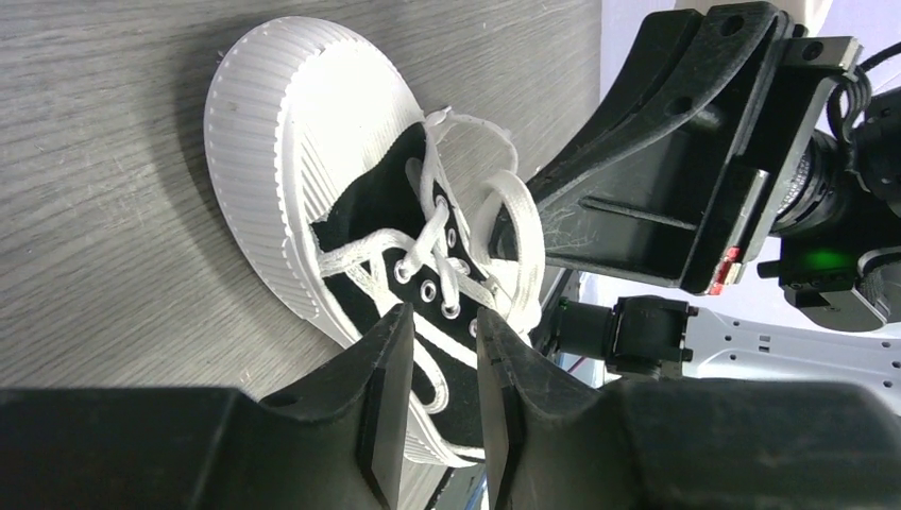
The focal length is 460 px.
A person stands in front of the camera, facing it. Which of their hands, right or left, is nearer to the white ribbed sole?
Right
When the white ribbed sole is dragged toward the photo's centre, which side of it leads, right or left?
Right
